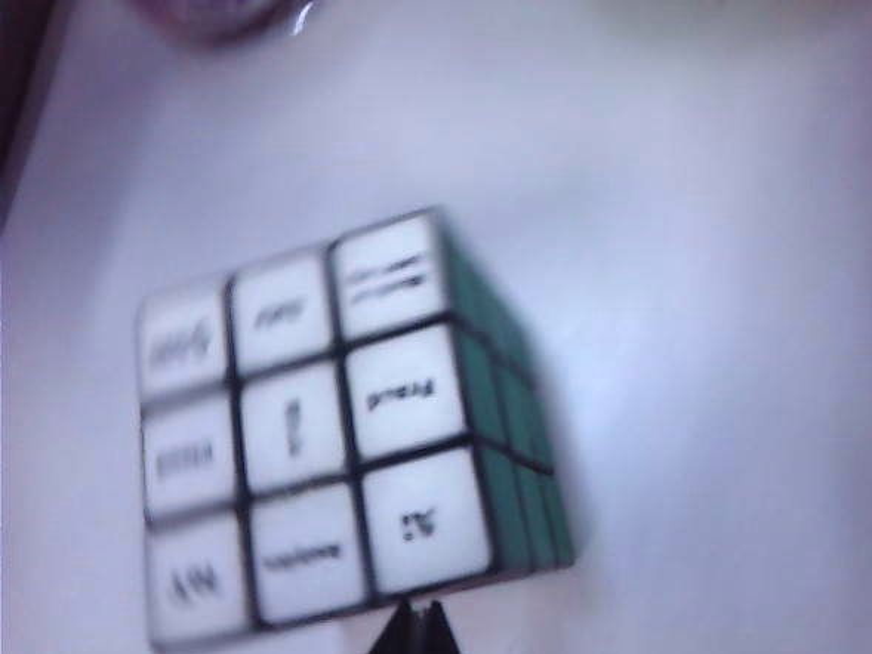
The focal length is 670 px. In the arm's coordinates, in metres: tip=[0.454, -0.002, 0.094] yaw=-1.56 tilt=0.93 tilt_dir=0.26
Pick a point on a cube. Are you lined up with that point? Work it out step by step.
Cube: pixel (348, 431)
Going straight down, the gripper lands at: (521, 607)
Gap right in the picture ≈ -0.012 m
Gap up in the picture ≈ 0.026 m
Picture right, in the arm's axes = (cos(yaw), sin(yaw)) = (cos(-1.56), sin(-1.56)) = (0.011, -1.000)
Picture up, in the arm's axes = (-sin(yaw), cos(yaw)) = (1.000, 0.011)
Move = gap right × picture right + gap up × picture up = -0.012 × (0.011, -1.000) + 0.026 × (1.000, 0.011) = (0.026, 0.012) m
Target = tip + move = (0.454, -0.002) + (0.026, 0.012) = (0.480, 0.010) m
Length of the move = √(0.026² + 0.012²) = 0.029 m
Lined up (within 0.02 m)? 0.029 ≥ 0.02, so no
